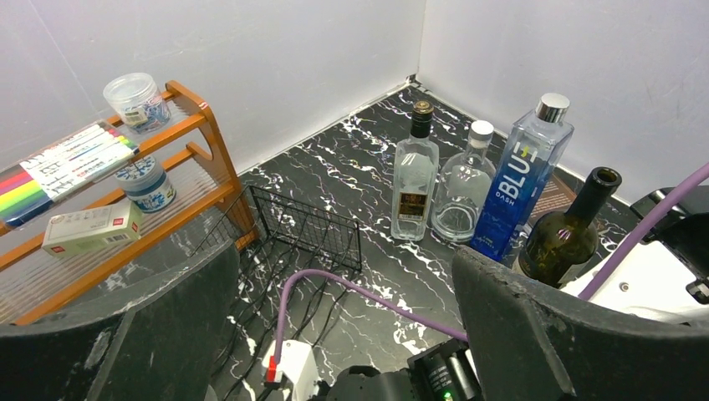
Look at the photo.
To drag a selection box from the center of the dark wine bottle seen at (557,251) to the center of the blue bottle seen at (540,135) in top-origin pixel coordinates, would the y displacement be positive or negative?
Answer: negative
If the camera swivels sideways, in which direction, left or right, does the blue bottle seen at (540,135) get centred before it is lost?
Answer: right
